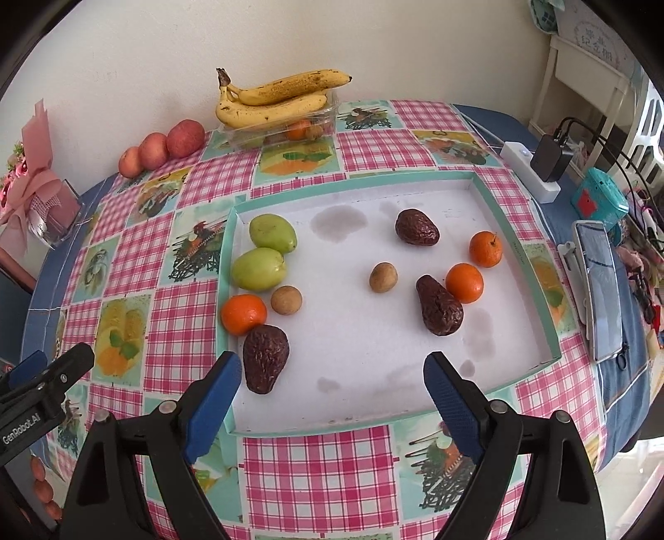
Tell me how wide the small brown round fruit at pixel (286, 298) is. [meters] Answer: Something like 0.027 m.
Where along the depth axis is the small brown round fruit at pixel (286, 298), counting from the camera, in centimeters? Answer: Its depth is about 21.4 cm.
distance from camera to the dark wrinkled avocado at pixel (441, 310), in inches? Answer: Close to 7.3 in.
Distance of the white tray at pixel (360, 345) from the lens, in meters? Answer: 0.210 m, roughly.
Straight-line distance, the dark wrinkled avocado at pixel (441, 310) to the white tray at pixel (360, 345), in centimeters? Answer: My estimate is 7.3 cm.
